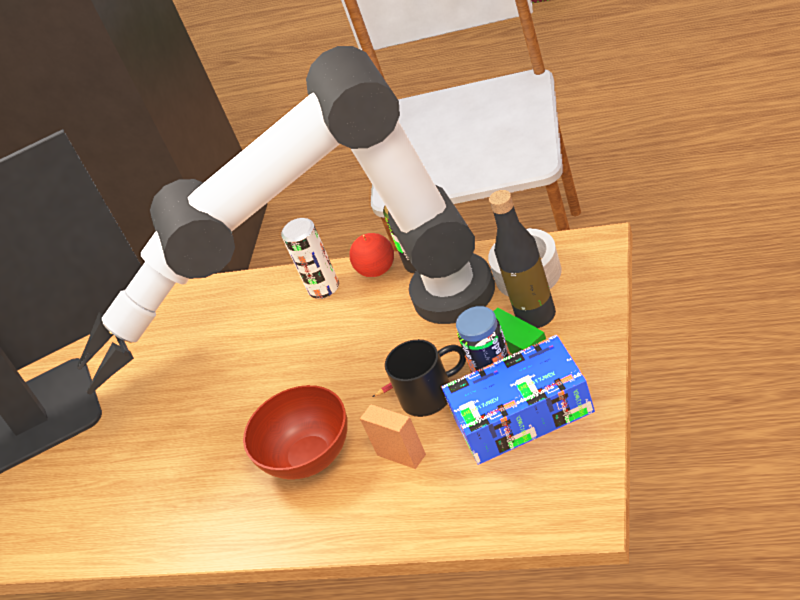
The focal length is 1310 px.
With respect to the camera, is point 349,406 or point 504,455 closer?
point 504,455

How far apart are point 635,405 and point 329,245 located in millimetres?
1088

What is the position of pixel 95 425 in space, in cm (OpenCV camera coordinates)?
(-47.2, 19.5, 203.7)

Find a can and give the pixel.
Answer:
(310, 258)

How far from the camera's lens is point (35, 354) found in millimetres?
2015

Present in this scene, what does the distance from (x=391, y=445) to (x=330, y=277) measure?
38.9 cm

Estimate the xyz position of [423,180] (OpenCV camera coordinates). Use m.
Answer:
(0.033, -0.167, 1.830)

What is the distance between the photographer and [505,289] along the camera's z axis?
1.969m

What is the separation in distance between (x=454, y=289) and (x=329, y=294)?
233 millimetres

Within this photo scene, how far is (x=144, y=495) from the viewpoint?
1901 mm

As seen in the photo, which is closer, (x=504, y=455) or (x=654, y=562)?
(x=504, y=455)

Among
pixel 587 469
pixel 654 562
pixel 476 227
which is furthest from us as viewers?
pixel 476 227

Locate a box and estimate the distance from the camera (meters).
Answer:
[518, 399], 1.738 meters

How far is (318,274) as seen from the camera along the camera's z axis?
205.6 centimetres

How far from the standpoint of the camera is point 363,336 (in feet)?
6.582

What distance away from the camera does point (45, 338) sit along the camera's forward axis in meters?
2.006

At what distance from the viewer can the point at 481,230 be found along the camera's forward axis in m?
3.519

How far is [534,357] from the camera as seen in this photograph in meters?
1.784

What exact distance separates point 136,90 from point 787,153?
165.5cm
